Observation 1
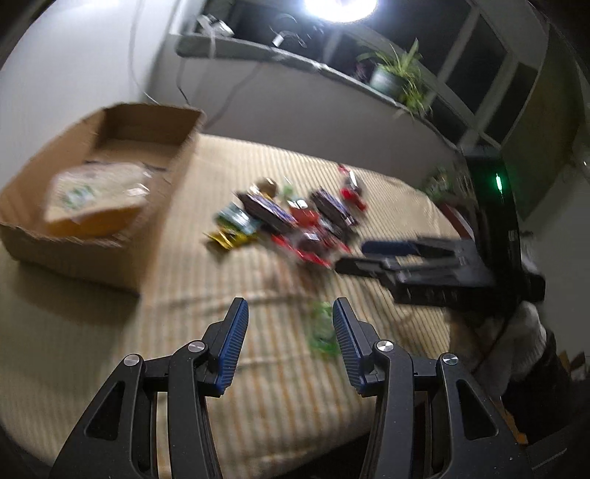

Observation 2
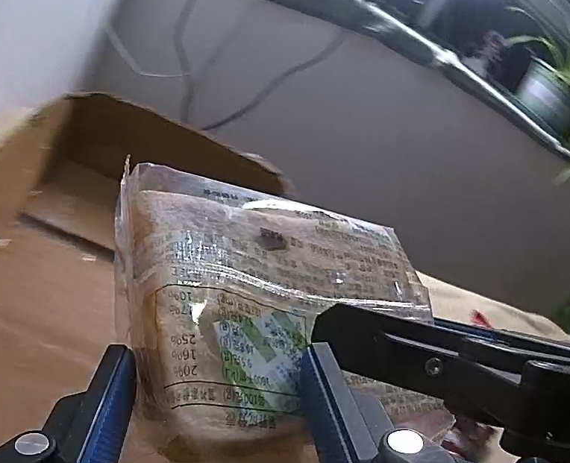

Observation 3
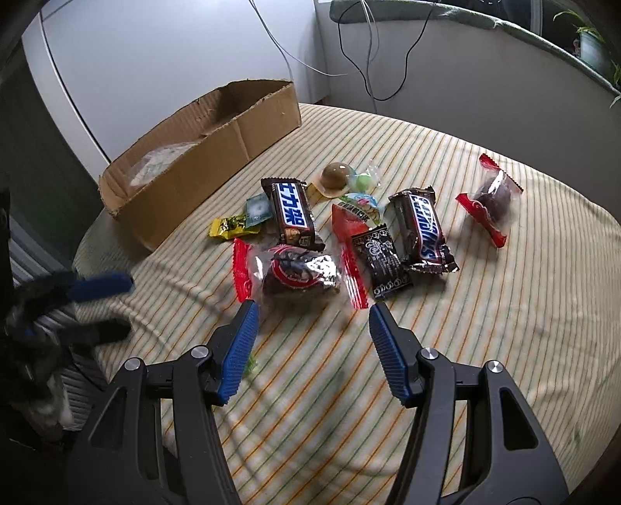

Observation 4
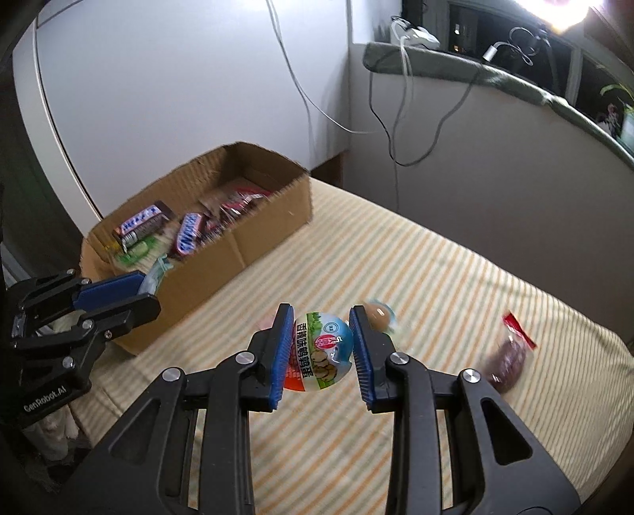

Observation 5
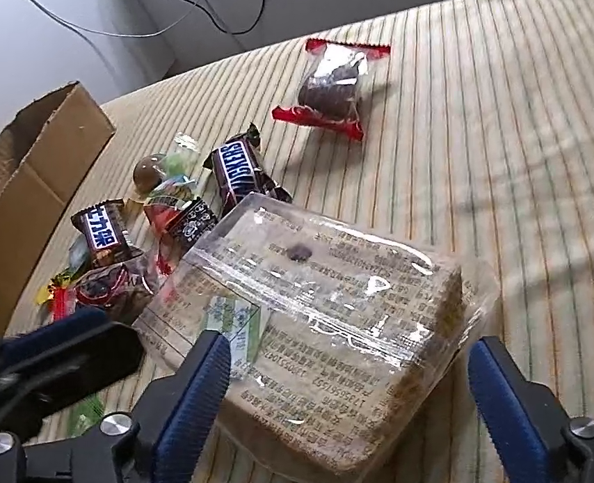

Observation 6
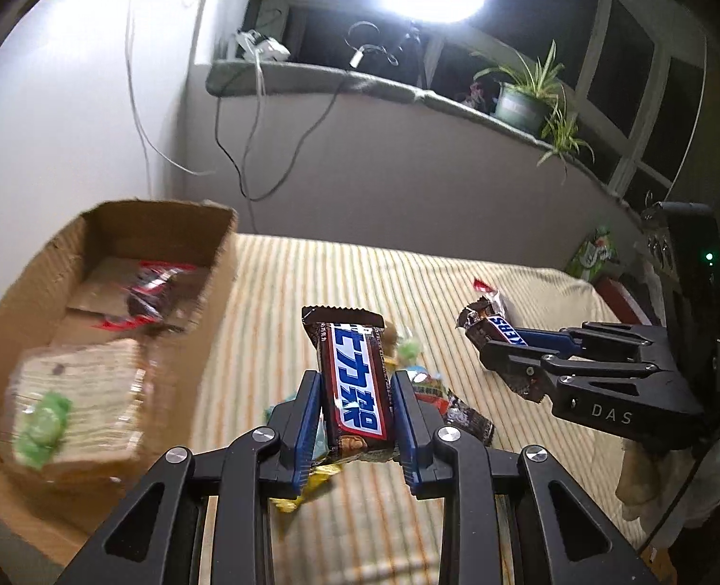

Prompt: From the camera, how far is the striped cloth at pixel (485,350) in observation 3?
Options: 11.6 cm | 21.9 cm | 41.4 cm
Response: 11.6 cm

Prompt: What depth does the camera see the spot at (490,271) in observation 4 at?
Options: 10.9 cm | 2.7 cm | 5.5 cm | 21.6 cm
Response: 21.6 cm

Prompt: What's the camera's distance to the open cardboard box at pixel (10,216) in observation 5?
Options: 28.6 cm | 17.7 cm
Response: 28.6 cm

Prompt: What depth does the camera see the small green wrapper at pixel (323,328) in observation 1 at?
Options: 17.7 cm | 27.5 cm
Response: 17.7 cm

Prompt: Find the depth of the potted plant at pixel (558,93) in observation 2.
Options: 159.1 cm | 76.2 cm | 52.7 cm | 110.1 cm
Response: 76.2 cm

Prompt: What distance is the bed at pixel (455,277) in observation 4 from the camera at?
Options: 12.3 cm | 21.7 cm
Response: 21.7 cm

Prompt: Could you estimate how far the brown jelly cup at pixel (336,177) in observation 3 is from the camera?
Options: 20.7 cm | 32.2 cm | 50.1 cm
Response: 20.7 cm

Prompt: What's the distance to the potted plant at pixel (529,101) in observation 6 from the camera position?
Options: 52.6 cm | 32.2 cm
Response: 52.6 cm

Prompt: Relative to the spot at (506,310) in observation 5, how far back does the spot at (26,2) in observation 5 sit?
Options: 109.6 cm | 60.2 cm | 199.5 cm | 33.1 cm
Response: 33.1 cm

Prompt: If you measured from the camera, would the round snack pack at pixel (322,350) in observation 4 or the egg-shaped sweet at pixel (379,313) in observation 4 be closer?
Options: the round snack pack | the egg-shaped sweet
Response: the round snack pack

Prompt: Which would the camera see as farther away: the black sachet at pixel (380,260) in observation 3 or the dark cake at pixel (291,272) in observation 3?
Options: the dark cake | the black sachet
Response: the black sachet

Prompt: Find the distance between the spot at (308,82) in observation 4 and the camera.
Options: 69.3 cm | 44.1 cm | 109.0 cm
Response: 44.1 cm

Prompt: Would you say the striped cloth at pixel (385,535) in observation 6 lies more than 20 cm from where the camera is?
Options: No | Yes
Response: No

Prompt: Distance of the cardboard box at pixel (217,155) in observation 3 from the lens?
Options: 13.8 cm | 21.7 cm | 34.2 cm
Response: 21.7 cm

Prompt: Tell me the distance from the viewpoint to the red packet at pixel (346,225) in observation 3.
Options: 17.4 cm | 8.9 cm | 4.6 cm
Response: 17.4 cm

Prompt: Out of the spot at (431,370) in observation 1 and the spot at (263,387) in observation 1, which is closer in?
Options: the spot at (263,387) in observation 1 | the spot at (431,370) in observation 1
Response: the spot at (431,370) in observation 1

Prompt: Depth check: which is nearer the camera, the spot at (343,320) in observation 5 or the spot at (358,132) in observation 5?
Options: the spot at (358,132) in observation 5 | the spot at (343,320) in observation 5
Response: the spot at (343,320) in observation 5

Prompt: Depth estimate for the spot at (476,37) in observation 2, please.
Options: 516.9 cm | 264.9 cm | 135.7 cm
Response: 135.7 cm

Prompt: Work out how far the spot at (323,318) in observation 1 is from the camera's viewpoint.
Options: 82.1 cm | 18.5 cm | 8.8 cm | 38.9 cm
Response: 18.5 cm

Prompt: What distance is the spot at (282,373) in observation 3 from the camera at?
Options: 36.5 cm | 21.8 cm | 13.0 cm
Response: 13.0 cm

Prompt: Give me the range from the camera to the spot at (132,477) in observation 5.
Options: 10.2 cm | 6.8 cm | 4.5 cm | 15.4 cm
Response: 6.8 cm

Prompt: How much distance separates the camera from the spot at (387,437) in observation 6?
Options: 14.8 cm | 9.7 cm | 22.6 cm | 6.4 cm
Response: 9.7 cm

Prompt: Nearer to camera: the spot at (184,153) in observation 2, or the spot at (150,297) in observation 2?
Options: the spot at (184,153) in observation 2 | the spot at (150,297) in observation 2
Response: the spot at (150,297) in observation 2

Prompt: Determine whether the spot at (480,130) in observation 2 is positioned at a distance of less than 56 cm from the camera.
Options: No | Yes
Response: No

